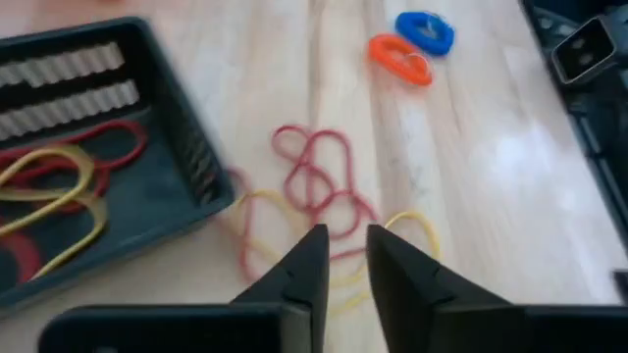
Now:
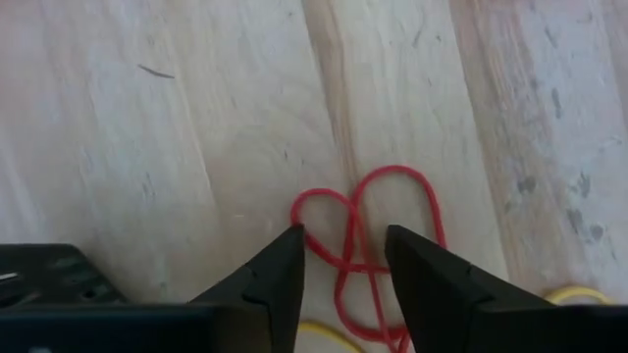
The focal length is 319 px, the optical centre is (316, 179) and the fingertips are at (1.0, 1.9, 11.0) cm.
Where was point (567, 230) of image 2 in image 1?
[409, 188]
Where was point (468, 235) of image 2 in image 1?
[363, 175]
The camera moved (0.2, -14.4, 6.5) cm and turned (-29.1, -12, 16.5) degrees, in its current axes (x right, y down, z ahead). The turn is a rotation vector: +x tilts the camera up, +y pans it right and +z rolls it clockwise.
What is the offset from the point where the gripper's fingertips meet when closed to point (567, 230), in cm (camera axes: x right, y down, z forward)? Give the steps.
Same point in image 1: (409, 188)
Lens distortion: small
Without the rotation = (409, 188) rotated by (29.1, 12, -16.5) degrees = (481, -42)
Disparity in y = -42 - 230 = -272 px
Pixels from centre = -42 - 179 = -221 px
Depth = (focal length * move down - pixels from centre * move ahead) / disparity = (319 * (-14.4) - (-221) * 6.5) / (-272) = (-4593.6 - (-1436.5)) / (-272) = -3157.1 / (-272) = 11.6 cm
Right of the camera: about 9.3 cm
Down from the camera: about 1.9 cm
Offset = (right, down, depth) - fingertips = (9.3, 1.9, 11.6) - (1.0, 1.9, 11.0) = (8.3, 0.0, 0.6) cm
Would closing now pinch that exact spot? no
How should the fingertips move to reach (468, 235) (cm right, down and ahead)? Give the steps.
Same point in image 1: (363, 175)
Lens distortion: small
Without the rotation = (363, 175) rotated by (29.1, 12, -16.5) degrees = (418, -37)
Disparity in y = -37 - 235 = -272 px
Pixels from centre = -37 - 179 = -216 px
Depth = (focal length * move down - pixels from centre * move ahead) / disparity = (319 * (-14.4) - (-216) * 6.5) / (-272) = (-4593.6 - (-1404)) / (-272) = -3189.6 / (-272) = 11.7 cm
Right of the camera = (x - centre x) * depth / focal length = (468 - 316) * 11.7 / 319 = 5.6 cm
Down from the camera = (y - centre y) * depth / focal length = (235 - 179) * 11.7 / 319 = 2.1 cm
Offset = (right, down, depth) - fingertips = (5.6, 2.1, 11.7) - (1.0, 1.9, 11.0) = (4.6, 0.2, 0.7) cm
Would closing now pinch that exact spot? maybe
